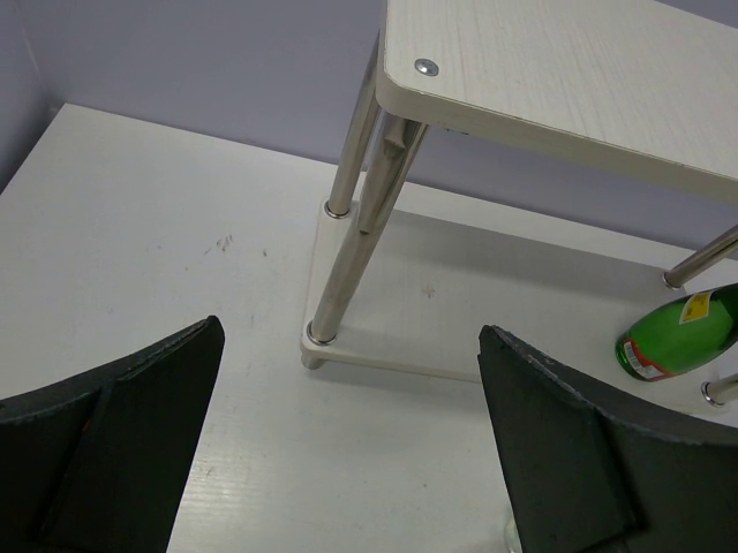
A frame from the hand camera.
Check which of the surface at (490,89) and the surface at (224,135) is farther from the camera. The surface at (224,135).
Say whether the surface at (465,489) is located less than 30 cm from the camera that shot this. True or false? False.
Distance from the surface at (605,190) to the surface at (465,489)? 48 cm.
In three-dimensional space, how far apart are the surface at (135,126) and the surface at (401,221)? 38 cm.
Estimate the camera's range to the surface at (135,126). 60 cm.
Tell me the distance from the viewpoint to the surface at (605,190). 67 cm.
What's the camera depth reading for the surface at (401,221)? 54 cm.
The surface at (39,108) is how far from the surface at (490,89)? 62 cm.
